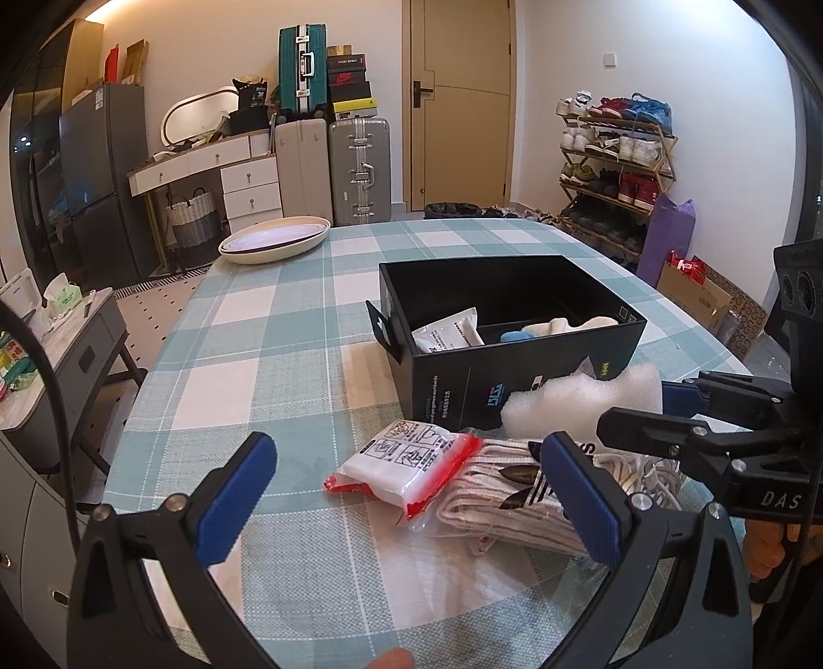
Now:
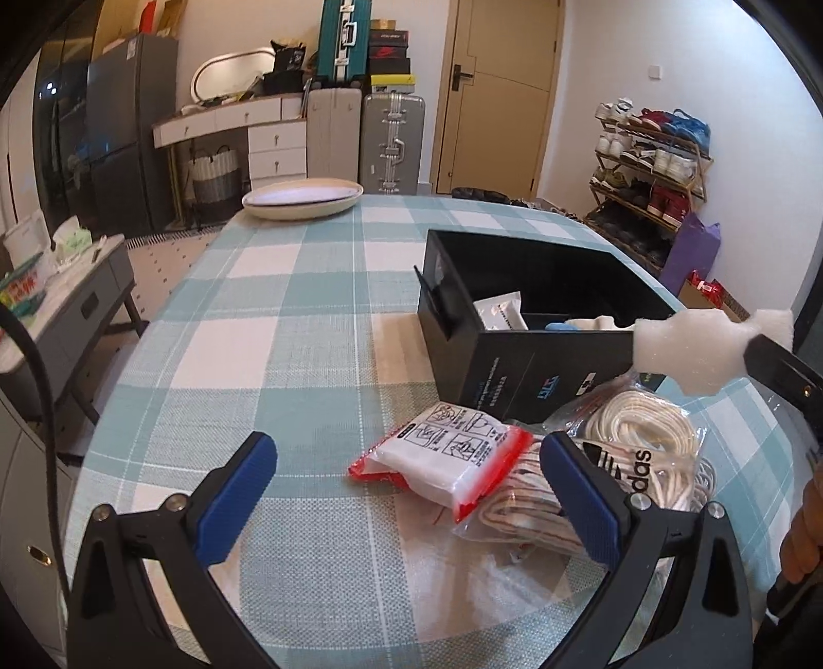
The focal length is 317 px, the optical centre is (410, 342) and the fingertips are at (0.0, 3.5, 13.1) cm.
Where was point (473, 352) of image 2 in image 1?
[412, 374]
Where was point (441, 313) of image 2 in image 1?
[392, 340]
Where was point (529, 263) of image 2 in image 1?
[480, 279]
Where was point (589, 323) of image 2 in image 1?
[544, 327]
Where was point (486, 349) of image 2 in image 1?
[425, 370]
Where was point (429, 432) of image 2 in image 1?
[385, 446]
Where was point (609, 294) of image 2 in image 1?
[565, 295]
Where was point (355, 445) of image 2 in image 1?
[331, 463]
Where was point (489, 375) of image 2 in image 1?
[433, 391]
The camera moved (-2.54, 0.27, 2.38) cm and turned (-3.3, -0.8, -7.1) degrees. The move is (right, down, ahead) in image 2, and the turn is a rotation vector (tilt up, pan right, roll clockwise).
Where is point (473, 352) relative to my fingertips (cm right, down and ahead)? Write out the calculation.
Match in image 1: (412, 374)
Lens distortion: small
Without the rotation = (412, 374) rotated by (3.3, 0.8, 7.1) degrees = (414, 356)
Disparity in x = 414 - 473 = -59 px
Pixels from centre = 414 - 410 = 4 px
Depth = (focal length * move right - pixels from centre * move ahead) / disparity = (317 * (-2.54) - 4 * 2.38) / (-59) = (-805.18 - 9.52) / (-59) = -814.7 / (-59) = 13.8 cm
Right of the camera = (x - centre x) * depth / focal length = (473 - 410) * 13.8 / 317 = 2.7 cm
Down from the camera = (y - centre y) * depth / focal length = (352 - 342) * 13.8 / 317 = 0.4 cm
Offset = (right, down, depth) - fingertips = (2.7, 0.4, 13.8) - (0.0, 3.5, 13.1) = (2.7, -3.1, 0.7) cm
Is that point where the fingertips would close? no
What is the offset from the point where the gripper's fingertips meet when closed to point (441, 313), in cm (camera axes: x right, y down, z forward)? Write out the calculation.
Match in image 1: (392, 340)
Lens distortion: small
Without the rotation = (392, 340) rotated by (3.3, 0.8, 7.1) degrees = (398, 320)
Disparity in x = 398 - 441 = -43 px
Pixels from centre = 398 - 410 = -12 px
Depth = (focal length * move right - pixels from centre * move ahead) / disparity = (317 * (-2.54) - (-12) * 2.38) / (-43) = (-805.18 - (-28.56)) / (-43) = -776.62 / (-43) = 18.1 cm
Right of the camera = (x - centre x) * depth / focal length = (441 - 410) * 18.1 / 317 = 1.8 cm
Down from the camera = (y - centre y) * depth / focal length = (313 - 342) * 18.1 / 317 = -1.7 cm
Offset = (right, down, depth) - fingertips = (1.8, -1.7, 18.1) - (0.0, 3.5, 13.1) = (1.8, -5.2, 5.0) cm
Is that point where the fingertips would close? no
